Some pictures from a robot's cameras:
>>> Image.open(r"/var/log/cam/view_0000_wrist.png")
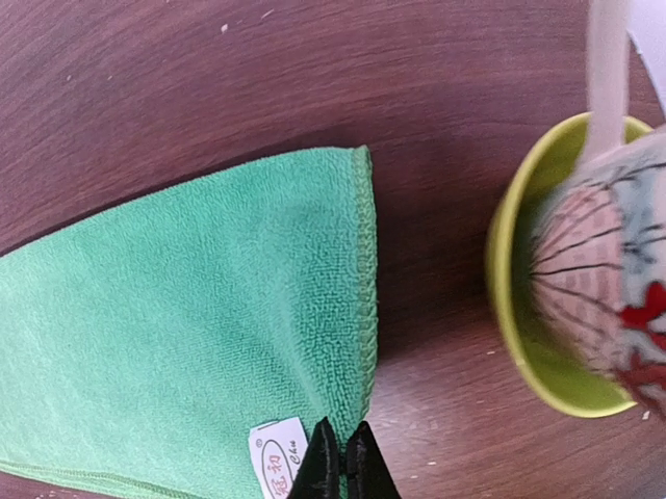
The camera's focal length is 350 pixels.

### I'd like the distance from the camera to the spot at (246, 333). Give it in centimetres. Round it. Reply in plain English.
14 centimetres or so.

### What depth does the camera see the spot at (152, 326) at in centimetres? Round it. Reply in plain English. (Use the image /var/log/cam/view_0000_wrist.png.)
15 centimetres from the camera.

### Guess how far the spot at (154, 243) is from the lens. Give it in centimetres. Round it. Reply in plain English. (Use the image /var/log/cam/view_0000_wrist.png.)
Roughly 15 centimetres.

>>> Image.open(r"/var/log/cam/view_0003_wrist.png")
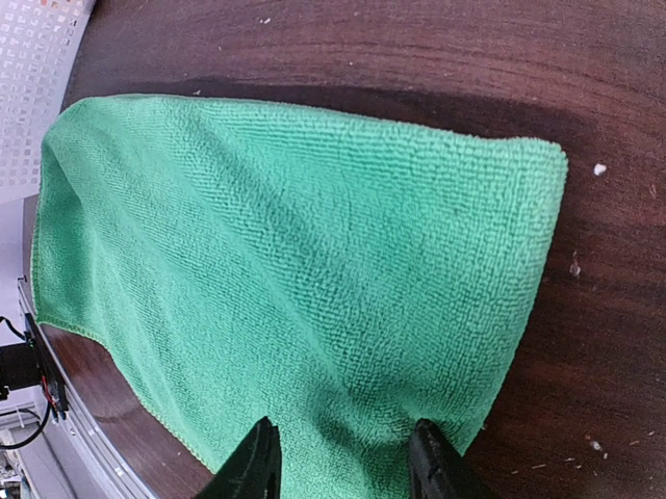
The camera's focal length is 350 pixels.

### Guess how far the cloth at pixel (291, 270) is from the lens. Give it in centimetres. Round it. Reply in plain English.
10 centimetres.

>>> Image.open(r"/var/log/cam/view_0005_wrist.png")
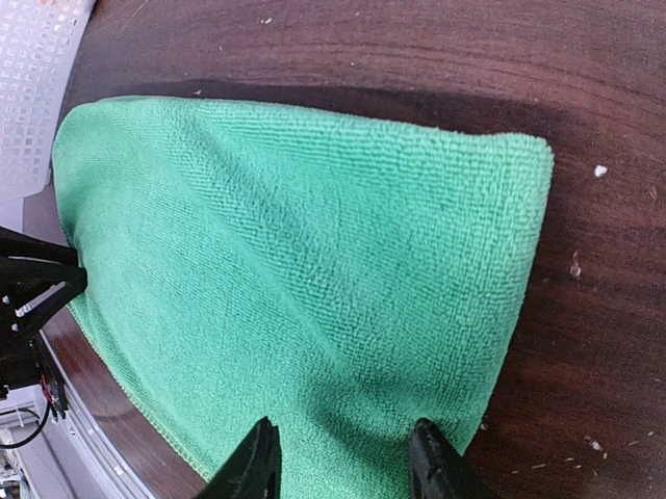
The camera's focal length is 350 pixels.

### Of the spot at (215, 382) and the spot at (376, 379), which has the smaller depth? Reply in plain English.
The spot at (376, 379) is closer.

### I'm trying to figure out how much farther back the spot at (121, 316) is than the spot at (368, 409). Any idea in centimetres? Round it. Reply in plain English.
The spot at (121, 316) is farther by 8 centimetres.

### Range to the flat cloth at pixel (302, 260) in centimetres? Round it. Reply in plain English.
Maybe 10 centimetres.

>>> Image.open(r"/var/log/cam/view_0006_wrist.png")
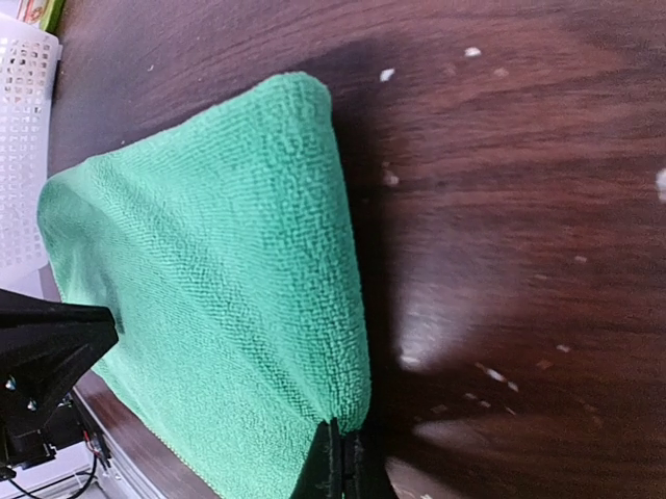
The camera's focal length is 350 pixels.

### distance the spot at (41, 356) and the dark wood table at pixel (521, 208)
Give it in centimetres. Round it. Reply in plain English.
Approximately 19 centimetres.

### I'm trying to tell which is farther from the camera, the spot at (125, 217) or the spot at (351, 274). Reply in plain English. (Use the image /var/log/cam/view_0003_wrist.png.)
Farther: the spot at (125, 217)

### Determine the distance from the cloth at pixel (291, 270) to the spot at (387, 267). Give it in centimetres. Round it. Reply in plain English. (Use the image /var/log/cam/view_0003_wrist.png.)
Around 3 centimetres.

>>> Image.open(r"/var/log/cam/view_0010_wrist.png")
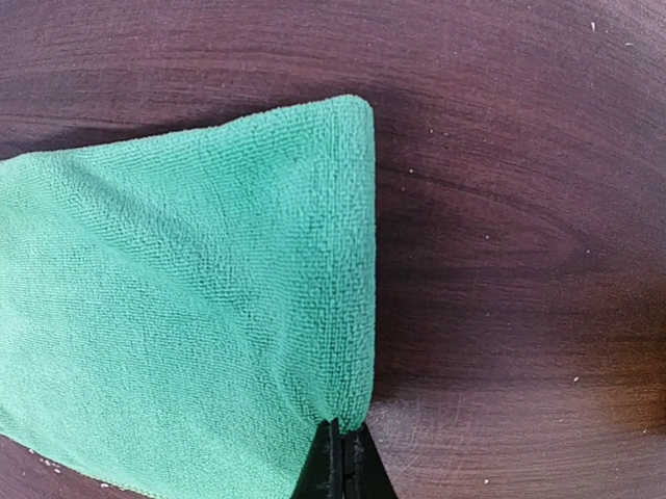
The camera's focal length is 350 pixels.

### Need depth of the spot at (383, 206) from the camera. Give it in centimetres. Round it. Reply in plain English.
12 centimetres.

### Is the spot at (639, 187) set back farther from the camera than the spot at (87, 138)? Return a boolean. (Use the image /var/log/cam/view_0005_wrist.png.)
false

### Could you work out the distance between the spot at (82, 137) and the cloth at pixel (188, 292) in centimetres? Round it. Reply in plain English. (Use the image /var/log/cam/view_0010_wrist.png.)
They're about 9 centimetres apart.

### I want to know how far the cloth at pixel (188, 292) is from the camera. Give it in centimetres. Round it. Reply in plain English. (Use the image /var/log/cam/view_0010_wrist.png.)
Roughly 11 centimetres from the viewpoint.

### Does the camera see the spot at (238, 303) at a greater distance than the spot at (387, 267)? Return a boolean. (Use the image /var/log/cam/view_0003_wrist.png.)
true

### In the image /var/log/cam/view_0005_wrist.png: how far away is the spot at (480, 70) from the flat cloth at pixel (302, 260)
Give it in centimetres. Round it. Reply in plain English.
They're about 7 centimetres apart.

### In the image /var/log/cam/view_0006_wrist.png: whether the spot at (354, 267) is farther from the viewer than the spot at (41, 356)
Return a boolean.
false

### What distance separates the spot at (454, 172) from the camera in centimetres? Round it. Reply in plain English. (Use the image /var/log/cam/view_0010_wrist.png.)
12 centimetres or so.

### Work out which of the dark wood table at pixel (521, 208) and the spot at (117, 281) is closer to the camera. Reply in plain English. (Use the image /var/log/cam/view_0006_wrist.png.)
The dark wood table at pixel (521, 208), I think.

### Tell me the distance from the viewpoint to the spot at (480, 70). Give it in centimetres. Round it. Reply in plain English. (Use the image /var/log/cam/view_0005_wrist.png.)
It's 8 centimetres away.

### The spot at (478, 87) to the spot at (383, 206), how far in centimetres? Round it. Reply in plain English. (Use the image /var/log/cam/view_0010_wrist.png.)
approx 6 centimetres

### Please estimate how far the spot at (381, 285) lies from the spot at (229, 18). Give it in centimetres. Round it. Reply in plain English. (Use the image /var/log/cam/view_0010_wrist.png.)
Estimated: 12 centimetres.

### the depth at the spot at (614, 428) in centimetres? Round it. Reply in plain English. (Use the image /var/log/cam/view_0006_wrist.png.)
That's 5 centimetres.

